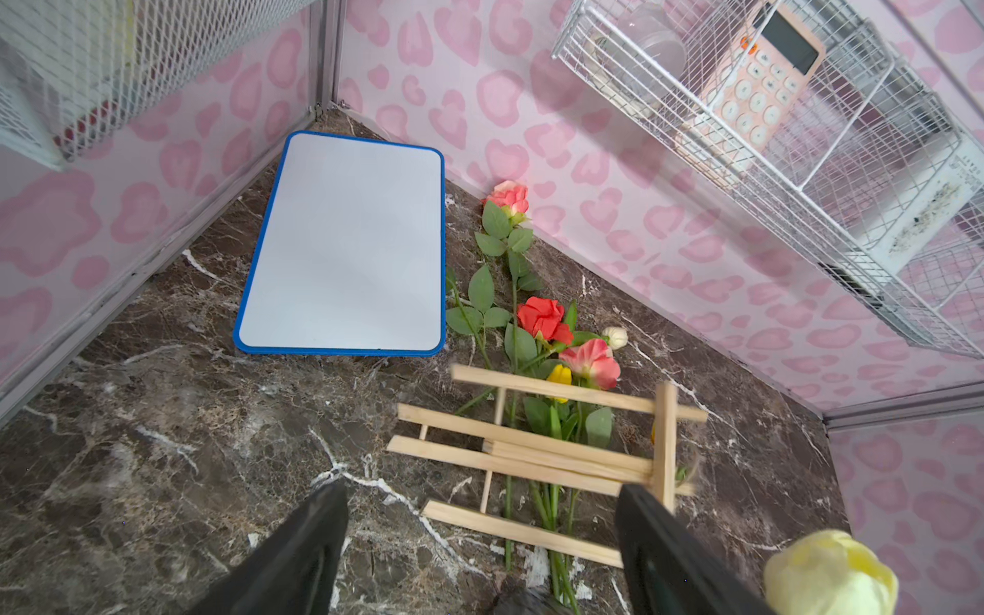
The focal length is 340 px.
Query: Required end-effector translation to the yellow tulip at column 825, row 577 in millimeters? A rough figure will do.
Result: Right by 133 millimetres, then down by 59 millimetres, then forward by 12 millimetres
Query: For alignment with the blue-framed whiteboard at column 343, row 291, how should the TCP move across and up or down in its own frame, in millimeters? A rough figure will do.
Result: Left by 152 millimetres, then down by 71 millimetres
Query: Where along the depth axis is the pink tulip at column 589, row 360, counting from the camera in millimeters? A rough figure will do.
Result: 476 millimetres
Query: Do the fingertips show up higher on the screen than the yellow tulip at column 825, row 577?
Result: Yes
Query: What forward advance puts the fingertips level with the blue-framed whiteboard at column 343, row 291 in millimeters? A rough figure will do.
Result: 287 millimetres
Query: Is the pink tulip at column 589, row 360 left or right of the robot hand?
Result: Right
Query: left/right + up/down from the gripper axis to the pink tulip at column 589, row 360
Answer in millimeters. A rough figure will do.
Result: Right by 150 millimetres, then down by 189 millimetres
